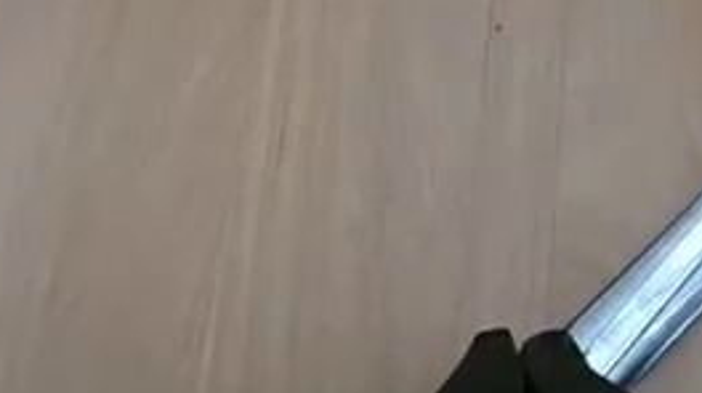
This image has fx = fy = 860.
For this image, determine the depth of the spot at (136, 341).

Looks like 115 millimeters.

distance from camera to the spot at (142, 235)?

It's 120 millimeters away.

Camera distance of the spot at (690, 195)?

The camera is 113 millimeters from the spot at (690, 195).

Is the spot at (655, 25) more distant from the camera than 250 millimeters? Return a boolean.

False

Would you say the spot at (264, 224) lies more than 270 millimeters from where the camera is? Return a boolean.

False

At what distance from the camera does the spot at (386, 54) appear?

I'd say 125 millimeters.

